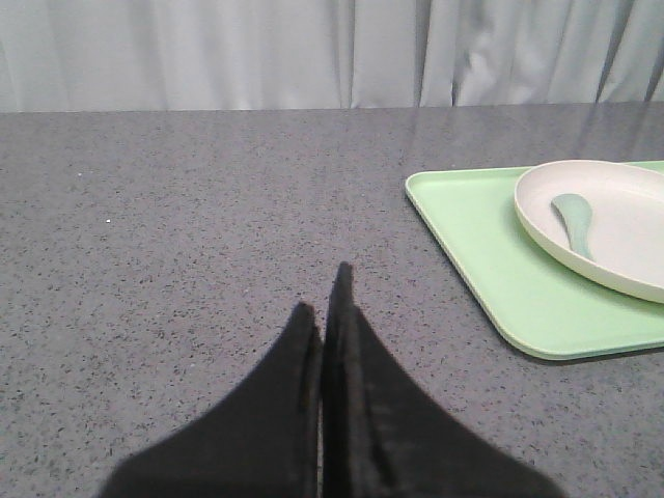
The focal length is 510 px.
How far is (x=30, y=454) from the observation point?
274mm

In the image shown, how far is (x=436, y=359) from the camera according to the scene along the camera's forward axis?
348mm

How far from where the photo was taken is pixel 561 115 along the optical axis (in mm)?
780

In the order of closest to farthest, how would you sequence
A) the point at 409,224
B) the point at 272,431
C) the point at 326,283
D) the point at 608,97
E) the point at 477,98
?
the point at 272,431 → the point at 326,283 → the point at 409,224 → the point at 477,98 → the point at 608,97

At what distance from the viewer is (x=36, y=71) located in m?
0.64

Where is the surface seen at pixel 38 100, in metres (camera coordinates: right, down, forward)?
(-0.379, -0.162, 0.662)

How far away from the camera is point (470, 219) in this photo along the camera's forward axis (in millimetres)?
500

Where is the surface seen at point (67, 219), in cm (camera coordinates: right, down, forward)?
(-24.0, -0.6, 46.5)

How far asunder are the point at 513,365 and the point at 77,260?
34.3 centimetres

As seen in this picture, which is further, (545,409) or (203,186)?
(203,186)

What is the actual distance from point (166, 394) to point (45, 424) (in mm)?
66

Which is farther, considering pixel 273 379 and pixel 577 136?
pixel 577 136

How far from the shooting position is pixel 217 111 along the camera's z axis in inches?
27.95

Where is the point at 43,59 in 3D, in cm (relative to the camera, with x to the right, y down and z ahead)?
(-35.9, -20.6, 63.6)

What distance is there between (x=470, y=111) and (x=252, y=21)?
0.34 metres

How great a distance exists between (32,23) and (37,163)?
0.19m

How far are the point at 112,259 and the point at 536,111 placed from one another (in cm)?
64.9

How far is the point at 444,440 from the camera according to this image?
6.7 centimetres

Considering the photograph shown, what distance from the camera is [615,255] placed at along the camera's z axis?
1.491 ft

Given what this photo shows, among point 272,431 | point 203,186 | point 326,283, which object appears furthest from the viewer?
point 203,186

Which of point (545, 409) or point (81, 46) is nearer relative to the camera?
point (545, 409)

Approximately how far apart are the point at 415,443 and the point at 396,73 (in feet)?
2.36

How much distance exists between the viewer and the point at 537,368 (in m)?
0.35
